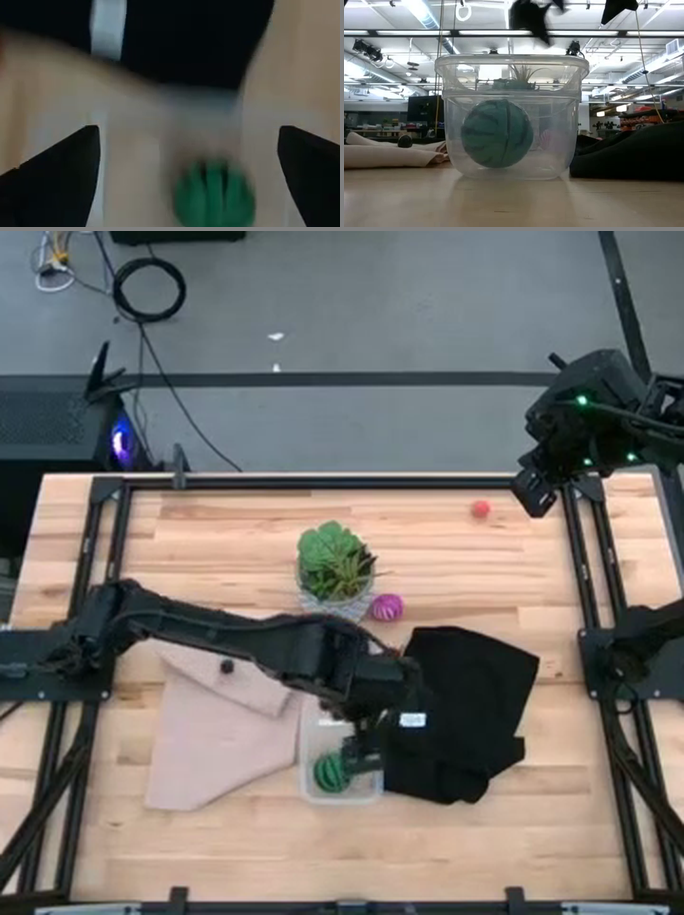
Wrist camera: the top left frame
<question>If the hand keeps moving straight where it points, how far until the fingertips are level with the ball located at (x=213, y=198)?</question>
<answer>3.3 inches</answer>
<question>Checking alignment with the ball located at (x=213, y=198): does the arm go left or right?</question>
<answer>Right</answer>
